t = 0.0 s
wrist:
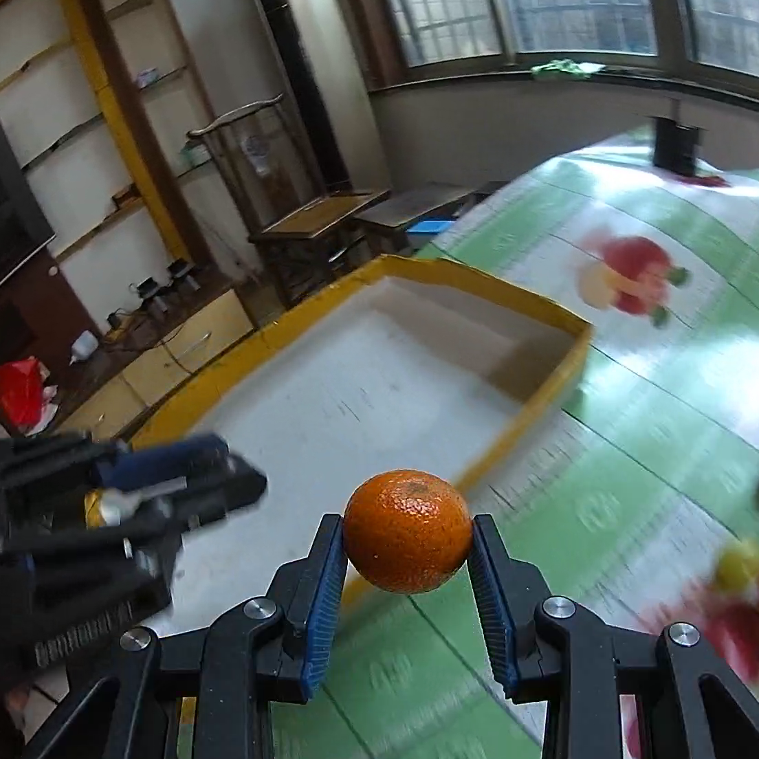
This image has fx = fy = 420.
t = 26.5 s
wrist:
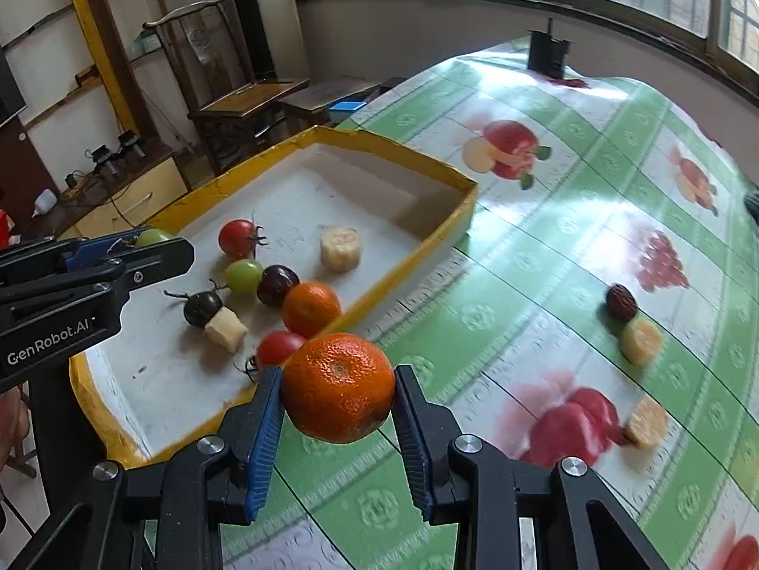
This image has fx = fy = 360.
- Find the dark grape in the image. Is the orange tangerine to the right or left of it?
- left
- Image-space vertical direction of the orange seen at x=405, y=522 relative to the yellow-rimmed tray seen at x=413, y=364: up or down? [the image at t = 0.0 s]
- down
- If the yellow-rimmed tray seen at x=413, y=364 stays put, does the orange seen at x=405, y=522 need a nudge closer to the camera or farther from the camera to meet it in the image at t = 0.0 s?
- farther
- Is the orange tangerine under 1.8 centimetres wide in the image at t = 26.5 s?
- nope
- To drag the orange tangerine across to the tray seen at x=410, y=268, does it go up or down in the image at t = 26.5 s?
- up
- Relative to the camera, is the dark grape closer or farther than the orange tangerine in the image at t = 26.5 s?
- farther
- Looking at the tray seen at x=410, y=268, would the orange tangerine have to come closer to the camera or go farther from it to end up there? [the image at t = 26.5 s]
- farther
